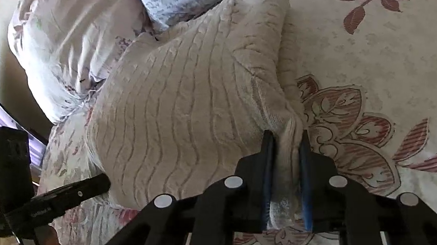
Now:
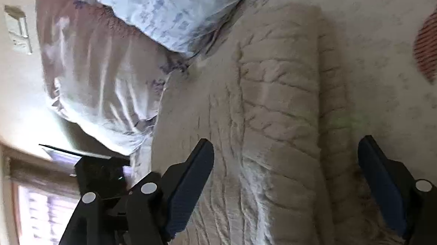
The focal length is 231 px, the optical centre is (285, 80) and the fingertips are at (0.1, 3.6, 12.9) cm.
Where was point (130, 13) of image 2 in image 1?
out of view
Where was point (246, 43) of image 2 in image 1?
out of view
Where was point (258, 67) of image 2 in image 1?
[246, 13]
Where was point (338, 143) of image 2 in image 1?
[287, 63]
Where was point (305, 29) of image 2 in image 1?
[280, 3]
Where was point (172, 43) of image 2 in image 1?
[157, 10]
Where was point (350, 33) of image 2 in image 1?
[305, 16]
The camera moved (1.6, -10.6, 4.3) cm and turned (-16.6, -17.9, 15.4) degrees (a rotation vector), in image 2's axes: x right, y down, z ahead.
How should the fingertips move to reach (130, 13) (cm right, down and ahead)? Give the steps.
In image 1: out of view, so can't triangulate
Depth ≈ 23.1 cm
Right of the camera ≈ -19.4 cm
Down from the camera ≈ -8.4 cm
Offset = (right, down, depth) - fingertips = (-19.4, -8.4, 23.1) - (0.1, 3.6, 12.9) = (-19.5, -12.0, 10.2) cm
If I closed now, would that point be between the fingertips? no
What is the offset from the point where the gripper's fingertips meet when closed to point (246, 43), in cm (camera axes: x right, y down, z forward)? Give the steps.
In image 1: out of view, so can't triangulate
Depth ≈ 14.8 cm
Right of the camera = (x - centre x) * depth / focal length = (246 - 285) * 14.8 / 231 = -2.5 cm
Down from the camera = (y - centre y) * depth / focal length = (43 - 80) * 14.8 / 231 = -2.4 cm
Offset = (right, down, depth) - fingertips = (-2.5, -2.4, 14.8) - (0.1, 3.6, 12.9) = (-2.6, -6.0, 1.9) cm
If I closed now, would that point be between the fingertips? no
